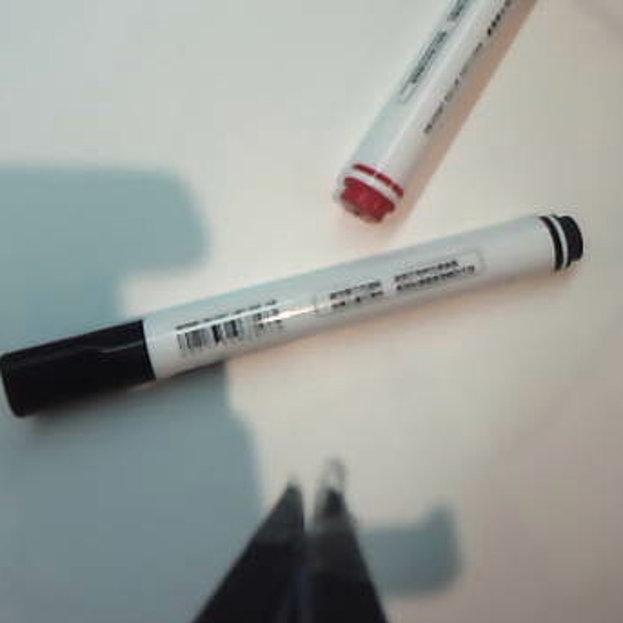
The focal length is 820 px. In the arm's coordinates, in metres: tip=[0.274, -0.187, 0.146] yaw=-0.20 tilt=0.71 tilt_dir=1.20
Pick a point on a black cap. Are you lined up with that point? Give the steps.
Black cap: at (49, 375)
Spot straight below the gripper: (282, 426)
Gap right in the image ~ -0.052 m
Gap up in the image ~ 0.012 m
Image right, in the arm's axes = (cos(yaw), sin(yaw)) = (cos(-0.20), sin(-0.20)) = (0.980, -0.199)
Image up, in the arm's axes = (-sin(yaw), cos(yaw)) = (0.199, 0.980)
Move = gap right * image right + gap up * image up = -0.052 * (0.980, -0.199) + 0.012 * (0.199, 0.980) = (-0.049, 0.022) m
Target = tip + move = (0.274, -0.187) + (-0.049, 0.022) = (0.225, -0.165) m
Length of the move = sqrt((-0.049)**2 + 0.022**2) = 0.054 m
Lined up (within 0.02 m)? 0.054 >= 0.02, so no
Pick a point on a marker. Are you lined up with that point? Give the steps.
Marker: at (376, 178)
Spot straight below the gripper: (282, 426)
Gap right in the image ~ 0.020 m
Gap up in the image ~ 0.061 m
Image right, in the arm's axes = (cos(yaw), sin(yaw)) = (cos(-0.20), sin(-0.20)) = (0.980, -0.199)
Image up, in the arm's axes = (-sin(yaw), cos(yaw)) = (0.199, 0.980)
Move = gap right * image right + gap up * image up = 0.020 * (0.980, -0.199) + 0.061 * (0.199, 0.980) = (0.032, 0.056) m
Target = tip + move = (0.274, -0.187) + (0.032, 0.056) = (0.306, -0.131) m
Length of the move = sqrt(0.032**2 + 0.056**2) = 0.064 m
Lined up (within 0.02 m)? 0.064 >= 0.02, so no
